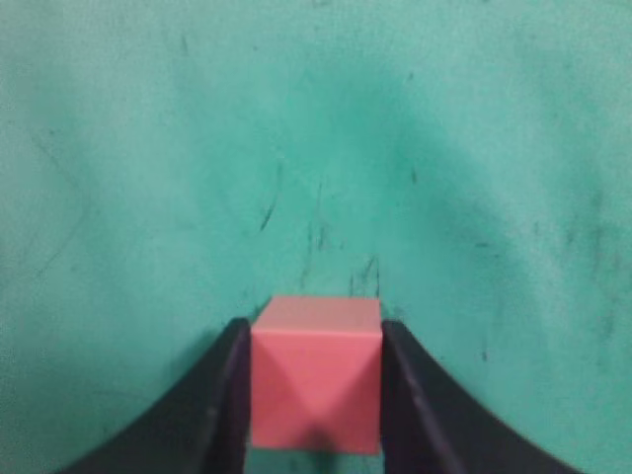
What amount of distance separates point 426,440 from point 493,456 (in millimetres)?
10

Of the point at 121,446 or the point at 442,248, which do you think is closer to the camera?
the point at 121,446

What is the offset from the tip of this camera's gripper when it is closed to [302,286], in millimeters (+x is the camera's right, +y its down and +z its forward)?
(-3, -7, 11)

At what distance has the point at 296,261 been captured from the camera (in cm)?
13.2

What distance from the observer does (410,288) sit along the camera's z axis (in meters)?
0.129

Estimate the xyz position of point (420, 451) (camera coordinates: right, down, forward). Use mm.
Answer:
(14, 32, 67)

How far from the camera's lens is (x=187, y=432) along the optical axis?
7.1 centimetres

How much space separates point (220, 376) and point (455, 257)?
0.069 m

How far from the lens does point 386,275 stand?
130 millimetres

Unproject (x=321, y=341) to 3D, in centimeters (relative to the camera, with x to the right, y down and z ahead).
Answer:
(0.1, 2.7, 10.6)

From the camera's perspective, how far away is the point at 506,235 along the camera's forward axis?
125 millimetres

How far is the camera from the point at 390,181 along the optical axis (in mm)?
127

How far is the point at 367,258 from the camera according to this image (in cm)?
13.0

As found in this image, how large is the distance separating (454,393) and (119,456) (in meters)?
0.053

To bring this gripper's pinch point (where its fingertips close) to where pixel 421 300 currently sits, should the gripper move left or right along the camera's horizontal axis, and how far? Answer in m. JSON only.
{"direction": "right", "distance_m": 0.029}

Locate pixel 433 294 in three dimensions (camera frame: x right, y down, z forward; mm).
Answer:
(30, 20, 129)

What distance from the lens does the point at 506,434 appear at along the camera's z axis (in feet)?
0.235

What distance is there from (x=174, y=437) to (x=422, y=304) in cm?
7.8

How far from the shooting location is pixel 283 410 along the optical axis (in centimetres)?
10.8

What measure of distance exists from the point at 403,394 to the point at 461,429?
0.013 meters

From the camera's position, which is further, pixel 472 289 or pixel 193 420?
pixel 472 289

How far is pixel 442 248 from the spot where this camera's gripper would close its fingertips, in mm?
39

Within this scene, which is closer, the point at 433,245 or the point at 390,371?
the point at 390,371
